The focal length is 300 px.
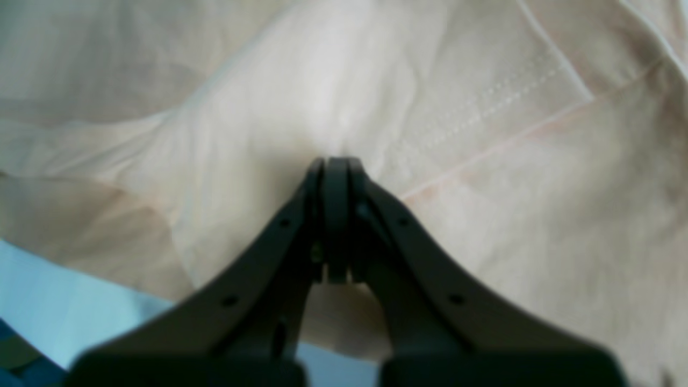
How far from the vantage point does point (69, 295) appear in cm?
17.0

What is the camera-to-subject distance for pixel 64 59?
0.621 feet

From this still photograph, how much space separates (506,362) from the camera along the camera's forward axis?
0.04 metres

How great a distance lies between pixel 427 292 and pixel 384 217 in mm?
28

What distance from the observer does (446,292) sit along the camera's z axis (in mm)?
61

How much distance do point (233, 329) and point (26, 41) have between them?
0.912ft

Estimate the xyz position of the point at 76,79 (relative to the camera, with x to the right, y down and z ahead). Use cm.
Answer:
(-17.1, -7.3, 18.5)

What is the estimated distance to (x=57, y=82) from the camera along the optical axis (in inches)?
7.43

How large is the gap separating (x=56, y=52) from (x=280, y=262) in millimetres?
239

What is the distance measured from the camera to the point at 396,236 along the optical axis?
3.06 inches

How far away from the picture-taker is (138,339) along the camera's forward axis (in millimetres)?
50

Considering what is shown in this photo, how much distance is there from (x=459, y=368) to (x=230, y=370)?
0.03 metres

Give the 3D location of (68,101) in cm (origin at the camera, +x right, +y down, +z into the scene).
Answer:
(-17.5, -5.8, 18.4)

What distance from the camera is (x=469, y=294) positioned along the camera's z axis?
60 mm

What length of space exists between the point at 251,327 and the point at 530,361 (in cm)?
4.7

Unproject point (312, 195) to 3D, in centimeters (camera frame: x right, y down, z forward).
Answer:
(-1.0, 0.1, 9.6)

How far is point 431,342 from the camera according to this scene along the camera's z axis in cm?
6.2
